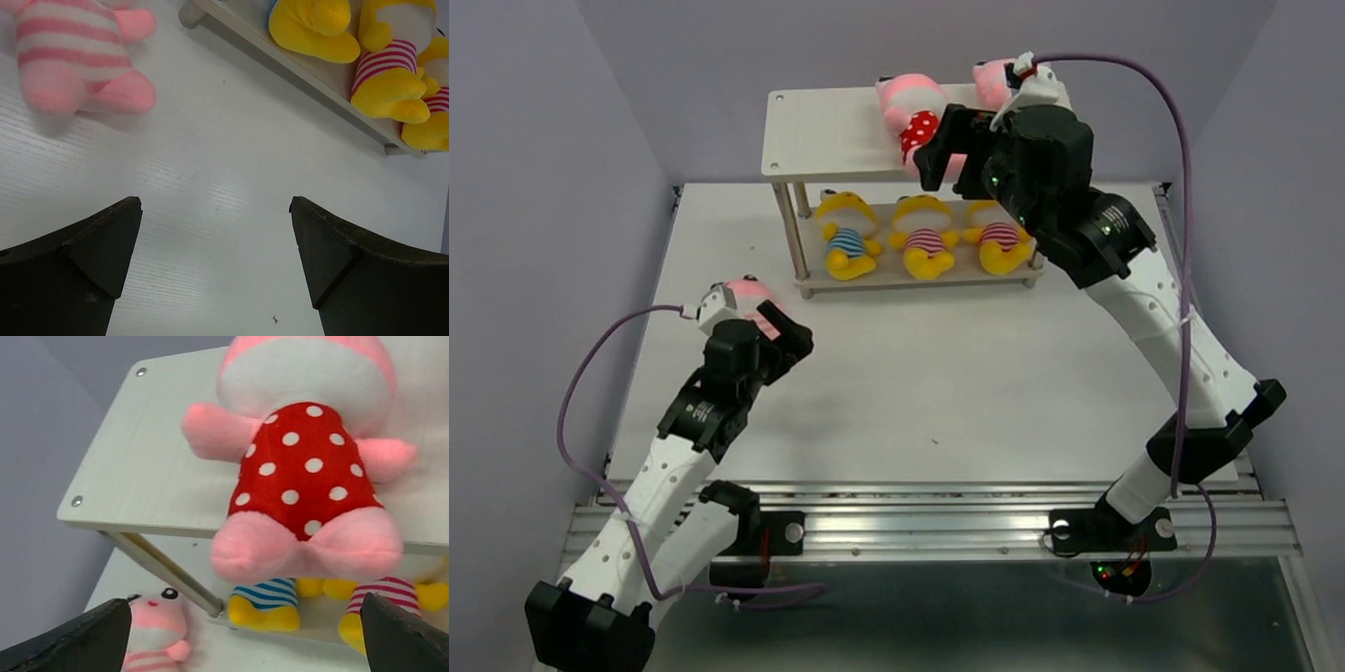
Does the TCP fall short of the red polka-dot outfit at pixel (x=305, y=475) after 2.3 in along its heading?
Yes.
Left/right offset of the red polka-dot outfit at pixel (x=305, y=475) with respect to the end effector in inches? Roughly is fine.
1 in to the right.
